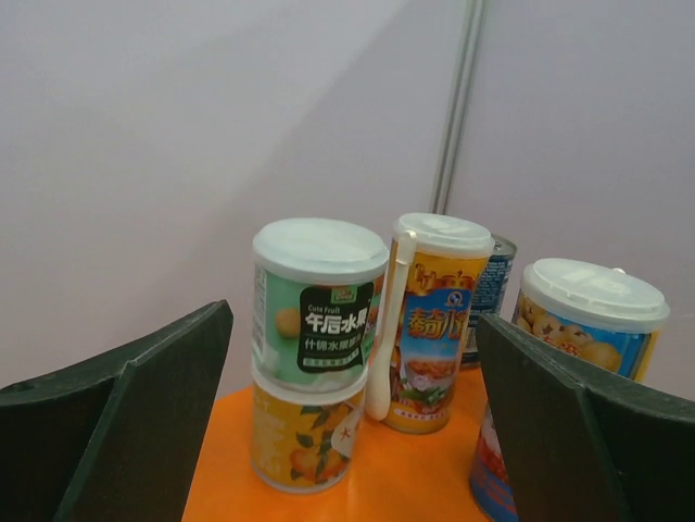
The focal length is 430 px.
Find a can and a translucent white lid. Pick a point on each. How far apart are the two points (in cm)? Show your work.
Can: pixel (305, 434), depth ≈ 22.4 cm
Translucent white lid: pixel (319, 250), depth ≈ 20.1 cm
Difference across the image ≈ 9.7 cm
Depth difference = 22.4 - 20.1 = 2.3 cm
Distance = √(difference across the image² + depth difference²) = √(9.7² + 2.3²) = 10.0 cm
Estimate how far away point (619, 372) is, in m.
0.188
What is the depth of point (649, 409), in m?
0.068
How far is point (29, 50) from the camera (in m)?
0.375
